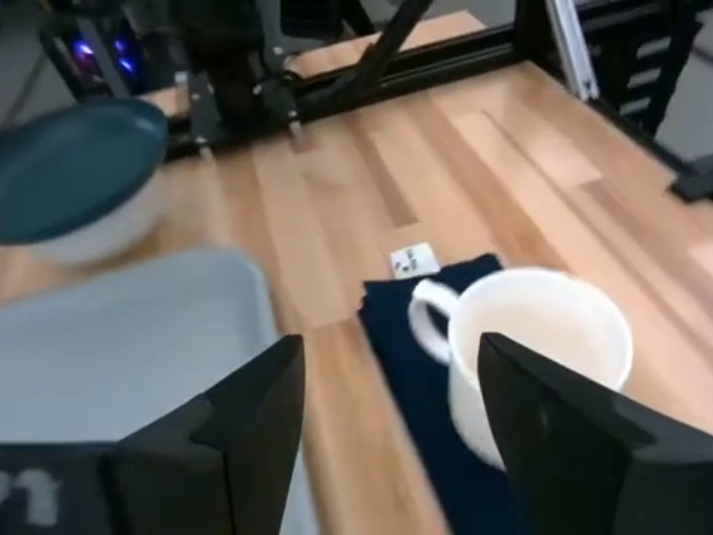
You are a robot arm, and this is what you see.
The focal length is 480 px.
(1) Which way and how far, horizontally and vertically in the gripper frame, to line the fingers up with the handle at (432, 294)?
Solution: right: 3.6 cm and down: 5.2 cm
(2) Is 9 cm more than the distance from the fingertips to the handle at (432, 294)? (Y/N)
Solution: N
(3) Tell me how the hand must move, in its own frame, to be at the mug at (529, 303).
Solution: right: 8.3 cm, down: 4.7 cm and forward: 13.7 cm
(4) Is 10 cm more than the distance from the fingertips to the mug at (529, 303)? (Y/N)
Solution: N
